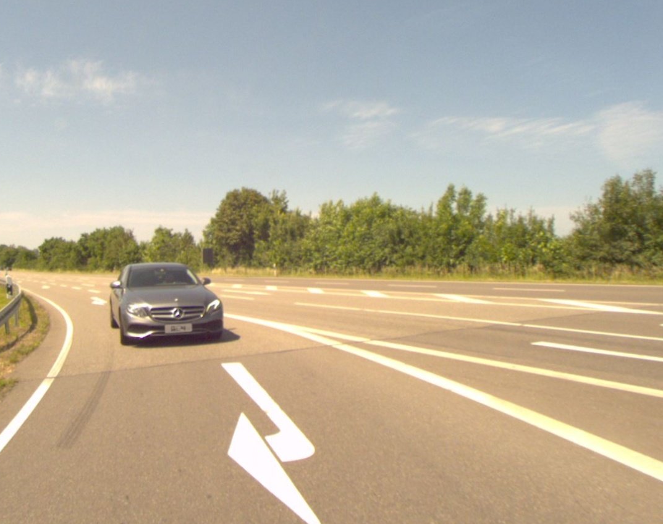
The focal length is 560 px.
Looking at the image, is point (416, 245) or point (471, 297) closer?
point (471, 297)

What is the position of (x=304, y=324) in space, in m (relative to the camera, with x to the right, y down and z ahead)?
(-0.76, 1.47, 13.35)

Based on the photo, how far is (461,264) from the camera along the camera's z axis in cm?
3520

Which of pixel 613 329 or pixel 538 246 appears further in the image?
pixel 538 246

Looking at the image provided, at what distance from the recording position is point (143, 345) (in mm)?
9209

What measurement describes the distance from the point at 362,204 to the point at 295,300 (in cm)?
2334

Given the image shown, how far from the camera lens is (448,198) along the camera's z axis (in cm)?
3718

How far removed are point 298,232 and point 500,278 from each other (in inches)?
858

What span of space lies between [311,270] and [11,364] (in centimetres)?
3775

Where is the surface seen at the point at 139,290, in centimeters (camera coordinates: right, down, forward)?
(-418, 61, 1154)

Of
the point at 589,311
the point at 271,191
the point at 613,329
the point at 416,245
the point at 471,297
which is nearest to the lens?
the point at 613,329

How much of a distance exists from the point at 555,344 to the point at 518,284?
1697 centimetres

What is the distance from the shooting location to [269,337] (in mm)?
11210

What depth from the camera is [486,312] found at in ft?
49.3

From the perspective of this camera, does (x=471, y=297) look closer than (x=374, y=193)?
Yes

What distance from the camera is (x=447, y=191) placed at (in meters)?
39.0

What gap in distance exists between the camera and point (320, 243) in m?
45.2

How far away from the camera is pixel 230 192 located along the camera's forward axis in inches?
2377

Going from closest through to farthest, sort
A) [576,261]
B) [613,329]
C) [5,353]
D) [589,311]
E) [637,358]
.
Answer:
1. [637,358]
2. [5,353]
3. [613,329]
4. [589,311]
5. [576,261]

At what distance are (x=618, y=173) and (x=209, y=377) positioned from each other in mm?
26520

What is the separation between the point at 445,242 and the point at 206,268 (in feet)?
120

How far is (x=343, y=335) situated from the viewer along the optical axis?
11430mm

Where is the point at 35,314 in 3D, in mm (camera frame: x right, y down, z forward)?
(-9835, 1741, 17140)
